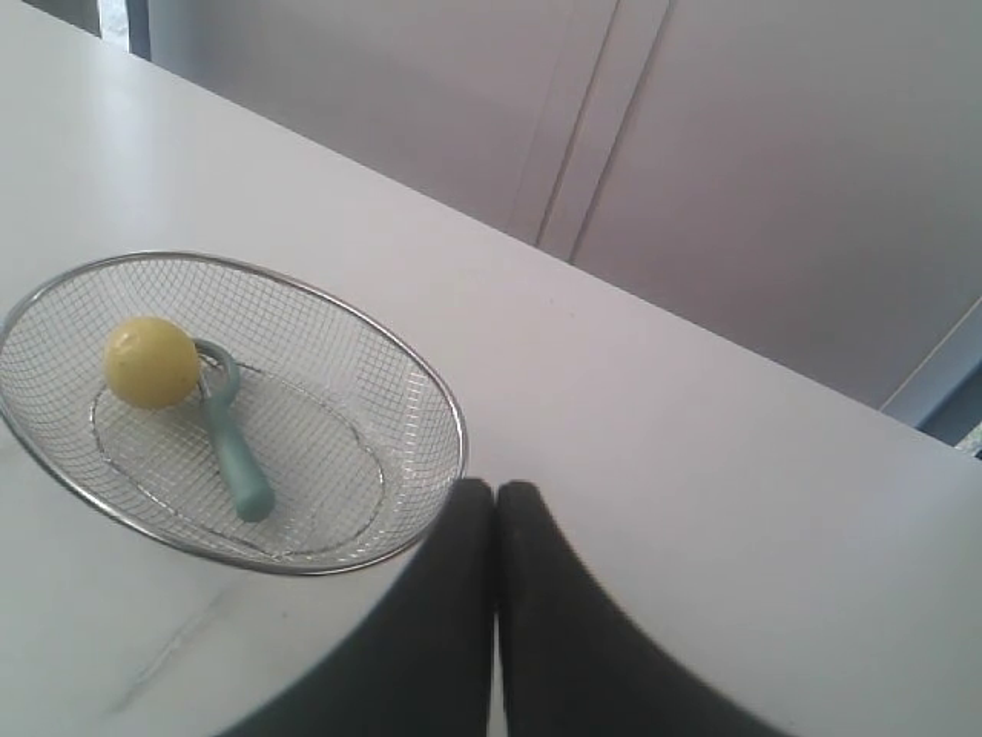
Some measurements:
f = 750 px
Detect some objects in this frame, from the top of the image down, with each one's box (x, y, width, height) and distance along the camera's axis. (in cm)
1. wire mesh basket: [0, 253, 466, 321]; 54.4 cm
2. yellow ball: [104, 316, 95, 92]; 48.4 cm
3. green plastic utensil: [195, 339, 80, 183]; 47.2 cm

